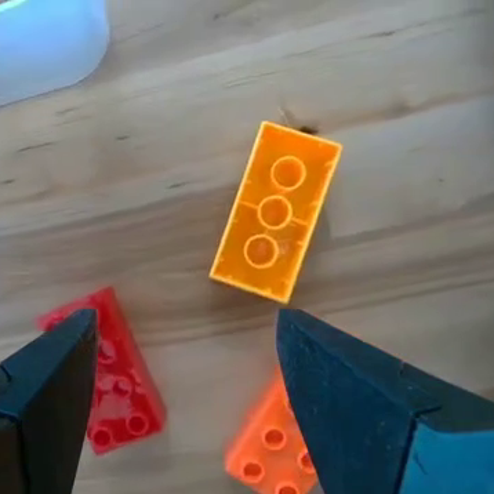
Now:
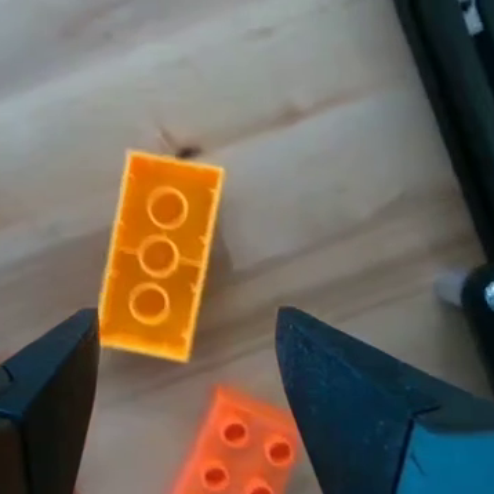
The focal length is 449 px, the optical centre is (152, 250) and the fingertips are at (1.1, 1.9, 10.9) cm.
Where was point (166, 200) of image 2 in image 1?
[288, 167]
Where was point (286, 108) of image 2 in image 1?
[397, 102]
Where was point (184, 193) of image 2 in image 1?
[304, 163]
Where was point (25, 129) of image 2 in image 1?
[165, 95]
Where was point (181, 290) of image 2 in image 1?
[289, 243]
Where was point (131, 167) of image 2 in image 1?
[263, 134]
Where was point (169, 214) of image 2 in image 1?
[288, 179]
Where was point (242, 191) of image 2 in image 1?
[349, 170]
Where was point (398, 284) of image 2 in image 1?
[480, 271]
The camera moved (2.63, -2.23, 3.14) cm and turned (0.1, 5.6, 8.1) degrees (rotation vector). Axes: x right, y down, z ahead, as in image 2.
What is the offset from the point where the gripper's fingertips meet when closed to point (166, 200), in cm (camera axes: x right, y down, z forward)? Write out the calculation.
In image 1: (288, 167)
Lens distortion: small
Without the rotation = (288, 167) rotated by (-0.1, -5.6, -8.1) degrees = (229, 155)
Disparity in x = 229 − 166 = 63 px
Pixels from centre = 229 − 152 = 77 px
Depth = (focal length × move right − pixels from centre × move ahead) ÷ disparity = (449 × 2.63 − 77 × 3.14) ÷ 63 = (1180.87 − 241.78) ÷ 63 = 939.09 ÷ 63 = 14.9 cm
Right of the camera = (x − centre x) × depth ÷ focal length = (166 − 152) × 14.9 ÷ 449 = 0.5 cm
Down from the camera = (y − centre y) × depth ÷ focal length = (200 − 250) × 14.9 ÷ 449 = -1.7 cm
From the fingertips = (right, down, depth) − fingertips = (0.5, -1.7, 14.9) − (1.1, 1.9, 10.9) = (-0.6, -3.6, 4.0) cm
Between the fingers? no
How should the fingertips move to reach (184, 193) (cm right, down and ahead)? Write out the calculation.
In image 1: (304, 163)
Lens distortion: small
Without the rotation = (304, 163) rotated by (-0.1, -5.6, -8.1) degrees = (243, 149)
Disparity in x = 243 − 184 = 59 px
Pixels from centre = 243 − 152 = 91 px
Depth = (focal length × move right − pixels from centre × move ahead) ÷ disparity = (449 × 2.63 − 91 × 3.14) ÷ 59 = (1180.87 − 285.74) ÷ 59 = 895.13 ÷ 59 = 15.2 cm
Right of the camera = (x − centre x) × depth ÷ focal length = (184 − 152) × 15.2 ÷ 449 = 1.1 cm
Down from the camera = (y − centre y) × depth ÷ focal length = (193 − 250) × 15.2 ÷ 449 = -1.9 cm
From the fingertips = (right, down, depth) − fingertips = (1.1, -1.9, 15.2) − (1.1, 1.9, 10.9) = (0.0, -3.8, 4.3) cm
Between the fingers? no
